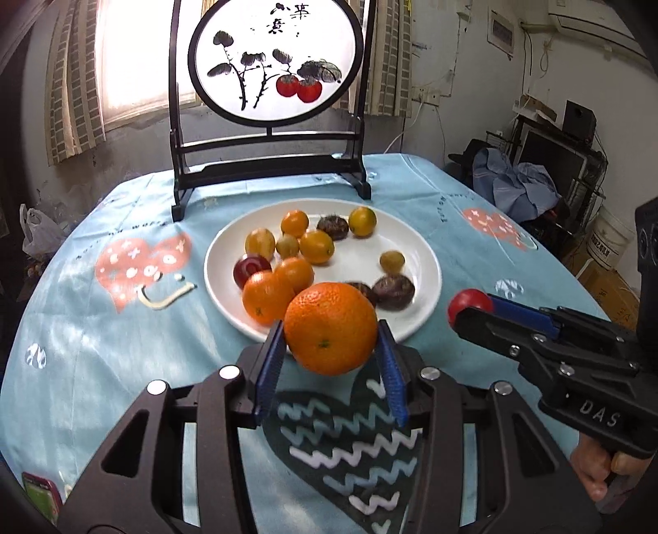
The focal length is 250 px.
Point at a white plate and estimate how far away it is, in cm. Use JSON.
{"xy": [355, 262], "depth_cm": 30.7}
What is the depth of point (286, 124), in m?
0.399
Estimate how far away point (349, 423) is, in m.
0.161
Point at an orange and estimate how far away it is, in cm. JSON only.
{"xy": [330, 321], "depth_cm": 10.3}
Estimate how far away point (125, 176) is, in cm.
81.2
